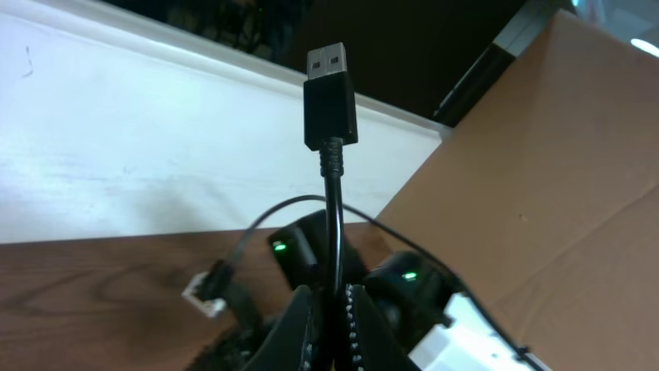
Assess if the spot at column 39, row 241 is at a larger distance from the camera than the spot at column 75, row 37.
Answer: Yes.
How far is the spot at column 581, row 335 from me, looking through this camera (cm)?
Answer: 74.2 centimetres.
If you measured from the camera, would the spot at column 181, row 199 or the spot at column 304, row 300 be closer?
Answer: The spot at column 304, row 300.
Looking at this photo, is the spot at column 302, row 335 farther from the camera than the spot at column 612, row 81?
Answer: No.
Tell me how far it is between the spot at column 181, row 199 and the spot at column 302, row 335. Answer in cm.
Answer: 61.1 centimetres.
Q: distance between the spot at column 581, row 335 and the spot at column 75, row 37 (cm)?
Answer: 104.5 centimetres.
